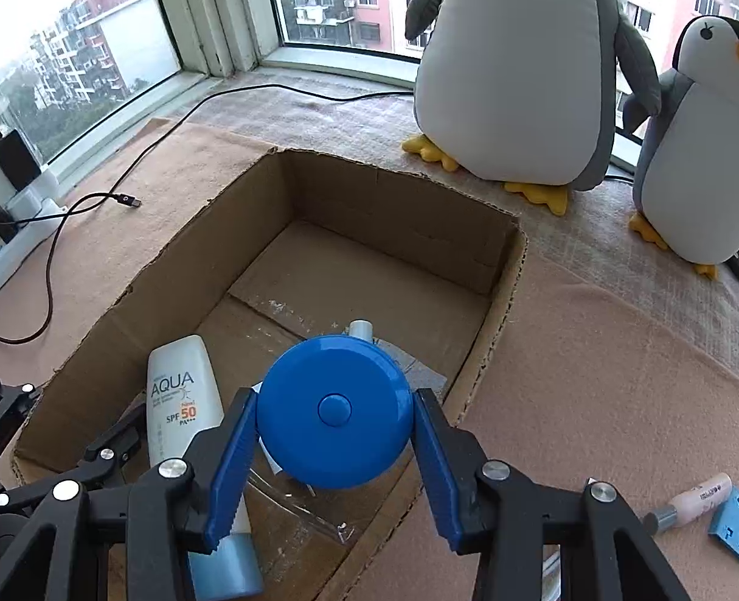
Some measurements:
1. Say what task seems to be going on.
Moving a round blue object into or out of a box
2. How far into the scene is pixel <255, 23>, counting from the camera in centimeters?
41.0 cm
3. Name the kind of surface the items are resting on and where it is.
A cloth-covered surface beside windows
4. depth from camera for the point at <334, 414>
[centimeters]
10.6 cm
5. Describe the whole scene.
A gripper with black and blue jaws holds a round blue object over an open cardboard box that has a white and blue sunscreen bottle inside. Two grey and white penguin plush toys sit by the windows behind it, and a black cable lies to the left. Buildings can be seen outside.
6. What depth does the camera see the open cardboard box at <392, 195> at in centimeters?
21.3 cm
